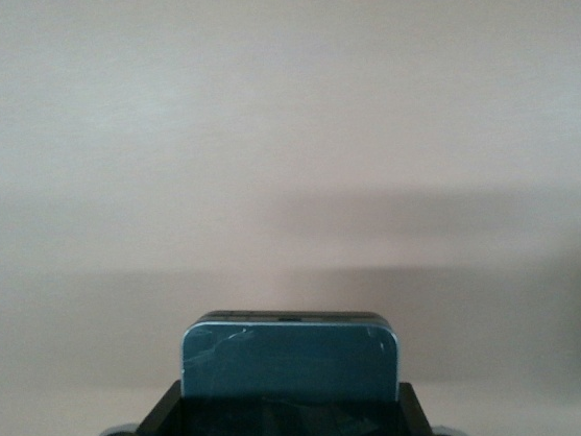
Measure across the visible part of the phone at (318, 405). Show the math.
Real size ≈ 7.2 cm
Edges: (185, 405), (394, 405)
Size in the image = 394 − 185 = 209 px
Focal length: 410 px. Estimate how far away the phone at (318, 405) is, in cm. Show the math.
Depth = focal length × real size ÷ size in the image = 410 × 7.2 ÷ 209 = 14.1 cm
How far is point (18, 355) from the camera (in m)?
0.291
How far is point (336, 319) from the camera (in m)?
0.143
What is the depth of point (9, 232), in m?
0.272
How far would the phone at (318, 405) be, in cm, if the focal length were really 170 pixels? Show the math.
Depth = focal length × real size ÷ size in the image = 170 × 7.2 ÷ 209 = 5.9 cm
